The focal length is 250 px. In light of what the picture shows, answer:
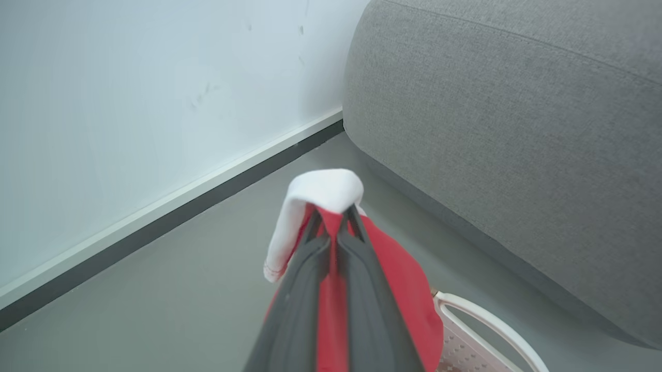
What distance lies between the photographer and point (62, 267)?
0.364 metres

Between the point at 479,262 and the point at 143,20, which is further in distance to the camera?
the point at 479,262

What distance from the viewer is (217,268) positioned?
1.340 feet

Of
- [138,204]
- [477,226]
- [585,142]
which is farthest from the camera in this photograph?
[138,204]

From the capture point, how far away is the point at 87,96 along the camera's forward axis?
0.283 metres

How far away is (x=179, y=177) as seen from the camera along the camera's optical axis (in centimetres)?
42.6

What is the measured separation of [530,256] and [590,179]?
11.4cm

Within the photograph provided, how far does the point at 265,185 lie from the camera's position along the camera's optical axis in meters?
0.519

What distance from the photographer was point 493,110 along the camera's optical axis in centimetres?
25.6

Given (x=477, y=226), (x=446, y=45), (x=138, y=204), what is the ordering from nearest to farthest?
1. (x=446, y=45)
2. (x=477, y=226)
3. (x=138, y=204)

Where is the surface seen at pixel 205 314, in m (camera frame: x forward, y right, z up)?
(0.364, -0.186, -0.173)

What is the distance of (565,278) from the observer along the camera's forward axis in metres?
0.274

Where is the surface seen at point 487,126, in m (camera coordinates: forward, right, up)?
(0.264, 0.165, 0.076)

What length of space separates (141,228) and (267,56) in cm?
37.1

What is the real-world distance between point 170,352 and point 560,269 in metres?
0.498

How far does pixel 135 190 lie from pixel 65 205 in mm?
87

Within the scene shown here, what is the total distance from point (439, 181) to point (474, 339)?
0.189 m

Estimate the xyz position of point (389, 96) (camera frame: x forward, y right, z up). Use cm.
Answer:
(33.6, 7.7, 13.5)

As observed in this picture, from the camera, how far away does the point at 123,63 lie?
0.289m

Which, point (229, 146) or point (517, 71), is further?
point (229, 146)

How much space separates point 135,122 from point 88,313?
0.957ft

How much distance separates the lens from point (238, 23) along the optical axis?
347mm

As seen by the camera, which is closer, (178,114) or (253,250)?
(178,114)
